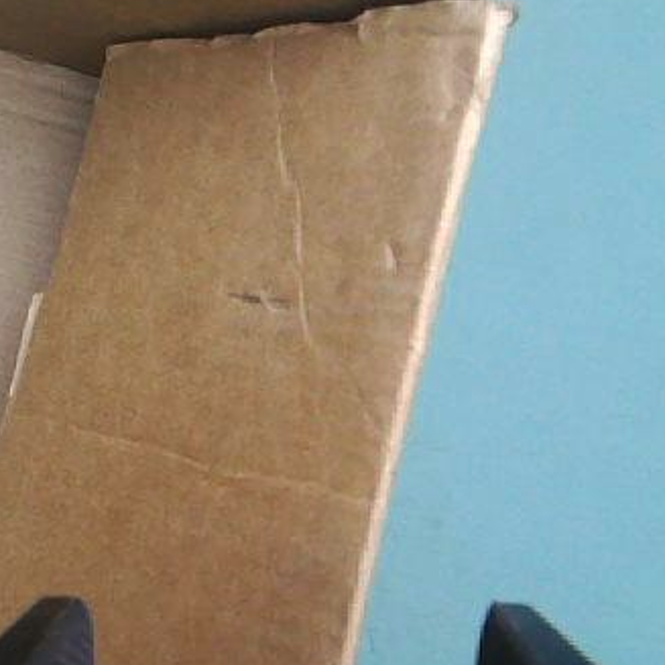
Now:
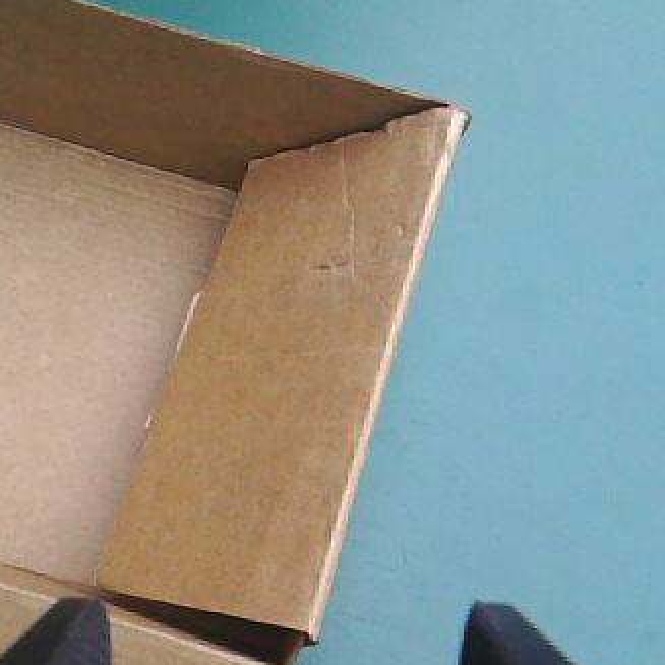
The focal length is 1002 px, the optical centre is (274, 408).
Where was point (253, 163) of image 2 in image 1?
[114, 51]
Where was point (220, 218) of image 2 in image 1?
[65, 125]
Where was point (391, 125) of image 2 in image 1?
[364, 20]
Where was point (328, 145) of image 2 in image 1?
[245, 39]
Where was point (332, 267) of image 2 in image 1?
[266, 302]
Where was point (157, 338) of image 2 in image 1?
out of view
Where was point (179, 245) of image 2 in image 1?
[0, 172]
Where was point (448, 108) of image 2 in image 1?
[478, 1]
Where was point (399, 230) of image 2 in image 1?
[389, 257]
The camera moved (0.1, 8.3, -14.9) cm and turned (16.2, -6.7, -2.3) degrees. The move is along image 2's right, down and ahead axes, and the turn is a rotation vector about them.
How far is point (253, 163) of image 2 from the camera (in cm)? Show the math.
In image 1: (114, 51)
Lens distortion: small
Corrected for the turn = (114, 51) rotated by (-16.2, 6.7, 2.3) degrees = (247, 347)
Disparity in y = 347 - 163 = 184 px
Pixels from centre = 347 - 408 = -61 px
Depth = (focal length * move down - pixels from centre * move ahead) / disparity = (1002 * 8.3 - (-61) * (-14.9)) / 184 = (8316.6 - 908.9) / 184 = 7407.7 / 184 = 40.3 cm
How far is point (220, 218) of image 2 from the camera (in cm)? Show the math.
In image 1: (65, 125)
Lens distortion: small
Corrected for the turn = (65, 125) rotated by (-16.2, 6.7, 2.3) degrees = (196, 413)
Disparity in y = 413 - 218 = 195 px
Pixels from centre = 413 - 408 = 5 px
Depth = (focal length * move down - pixels from centre * move ahead) / disparity = (1002 * 8.3 - 5 * (-14.9)) / 195 = (8316.6 - (-74.5)) / 195 = 8391.1 / 195 = 43.0 cm
